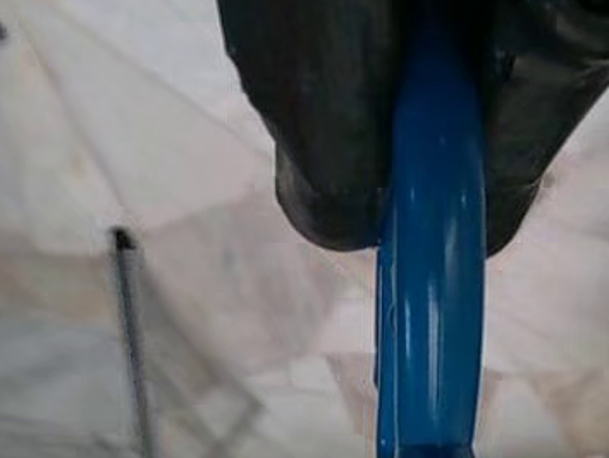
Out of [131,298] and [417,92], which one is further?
[131,298]

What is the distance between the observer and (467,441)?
0.07 m

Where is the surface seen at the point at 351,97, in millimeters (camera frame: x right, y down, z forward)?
(5, -12, 65)

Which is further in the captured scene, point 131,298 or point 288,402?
point 288,402

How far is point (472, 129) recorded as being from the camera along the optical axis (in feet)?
0.20

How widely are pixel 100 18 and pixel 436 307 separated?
0.81 m

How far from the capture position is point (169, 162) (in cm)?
91.2

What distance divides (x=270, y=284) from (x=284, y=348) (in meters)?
0.14

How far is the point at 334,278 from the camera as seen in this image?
1.01m

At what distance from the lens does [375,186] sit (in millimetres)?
73

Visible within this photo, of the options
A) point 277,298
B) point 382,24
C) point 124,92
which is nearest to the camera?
point 382,24

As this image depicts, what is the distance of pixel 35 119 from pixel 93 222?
6.17 inches

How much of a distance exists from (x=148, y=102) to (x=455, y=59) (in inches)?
32.86

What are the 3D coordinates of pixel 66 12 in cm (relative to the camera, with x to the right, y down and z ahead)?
(-25.5, -23.4, 80.5)

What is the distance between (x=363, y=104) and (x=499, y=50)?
0.043ft

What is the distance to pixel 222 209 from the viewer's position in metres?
0.95

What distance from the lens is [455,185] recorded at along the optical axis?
0.200 ft

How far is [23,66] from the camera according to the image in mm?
851

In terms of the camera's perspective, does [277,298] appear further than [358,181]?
Yes

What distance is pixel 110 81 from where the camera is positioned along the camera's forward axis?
33.56 inches

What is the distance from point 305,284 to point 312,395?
0.878 feet

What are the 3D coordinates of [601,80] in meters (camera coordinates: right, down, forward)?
(0.027, -0.014, 0.062)

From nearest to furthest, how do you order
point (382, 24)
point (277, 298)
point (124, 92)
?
point (382, 24) < point (124, 92) < point (277, 298)
